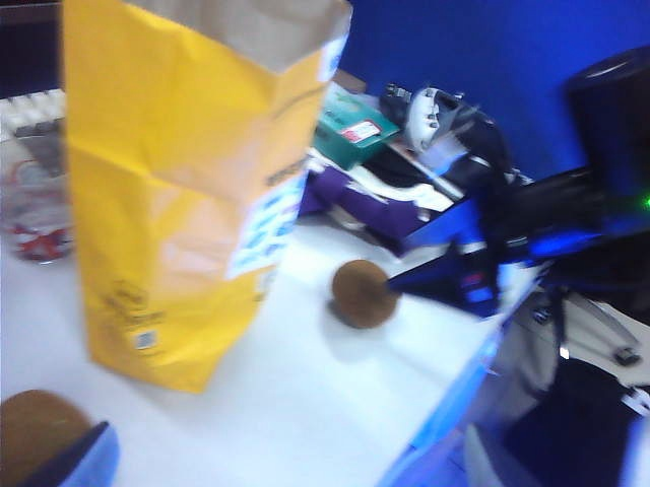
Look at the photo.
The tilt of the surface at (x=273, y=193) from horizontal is 78 degrees.
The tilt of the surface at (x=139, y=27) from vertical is 8 degrees.
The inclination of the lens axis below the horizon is 40 degrees.
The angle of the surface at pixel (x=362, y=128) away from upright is 79 degrees.
